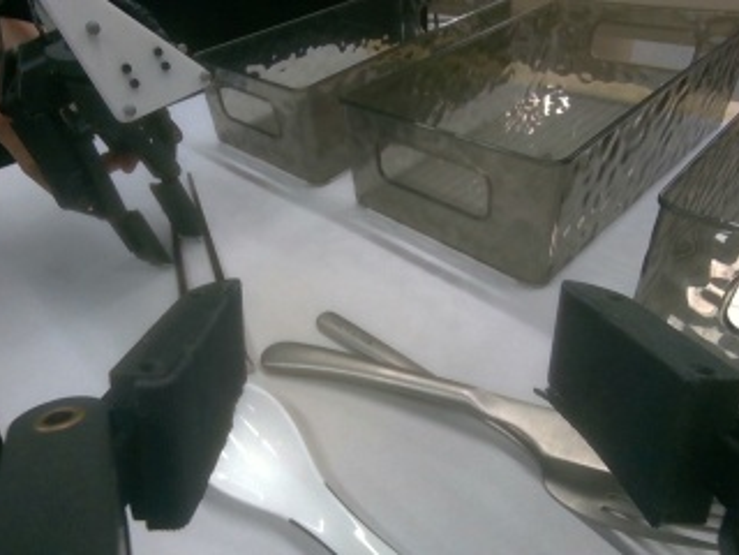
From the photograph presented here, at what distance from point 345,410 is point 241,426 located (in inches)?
1.88

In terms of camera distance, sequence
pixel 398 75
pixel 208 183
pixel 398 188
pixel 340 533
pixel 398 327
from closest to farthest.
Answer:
pixel 340 533 < pixel 398 327 < pixel 398 188 < pixel 398 75 < pixel 208 183

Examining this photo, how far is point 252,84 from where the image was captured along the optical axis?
0.366 m

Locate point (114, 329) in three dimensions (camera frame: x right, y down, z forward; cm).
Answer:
(-14.8, 3.0, 28.6)

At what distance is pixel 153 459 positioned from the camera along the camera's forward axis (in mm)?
64

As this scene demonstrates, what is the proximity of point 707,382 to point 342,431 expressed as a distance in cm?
17.2

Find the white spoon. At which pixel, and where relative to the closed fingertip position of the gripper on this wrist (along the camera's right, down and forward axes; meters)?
(262,461), offset (-0.051, 0.072, 0.100)

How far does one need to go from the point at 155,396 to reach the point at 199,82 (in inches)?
9.31

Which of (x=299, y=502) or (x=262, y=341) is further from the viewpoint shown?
(x=262, y=341)

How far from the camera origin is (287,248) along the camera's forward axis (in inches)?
12.94

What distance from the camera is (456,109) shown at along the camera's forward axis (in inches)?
15.73

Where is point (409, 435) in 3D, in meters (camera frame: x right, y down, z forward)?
(0.017, 0.068, 0.217)

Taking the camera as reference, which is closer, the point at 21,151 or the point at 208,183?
the point at 21,151

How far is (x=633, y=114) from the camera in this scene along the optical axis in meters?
0.260

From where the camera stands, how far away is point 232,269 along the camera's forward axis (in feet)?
1.041

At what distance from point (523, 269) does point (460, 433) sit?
0.102 metres

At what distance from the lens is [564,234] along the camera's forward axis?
10.37 inches

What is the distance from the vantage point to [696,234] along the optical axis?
0.624 ft
